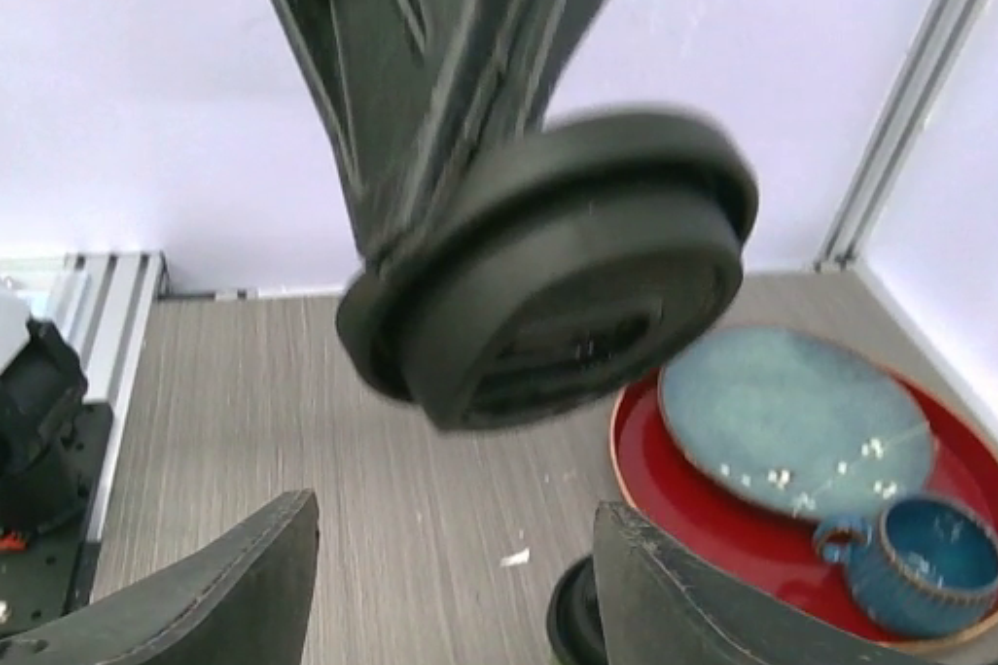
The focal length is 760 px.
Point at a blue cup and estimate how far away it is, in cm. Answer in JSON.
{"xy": [926, 541], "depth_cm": 51.0}
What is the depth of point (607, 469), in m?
0.58
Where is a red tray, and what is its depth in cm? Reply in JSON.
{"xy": [763, 547], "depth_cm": 53.5}
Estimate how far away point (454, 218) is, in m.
0.12
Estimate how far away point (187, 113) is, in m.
0.66
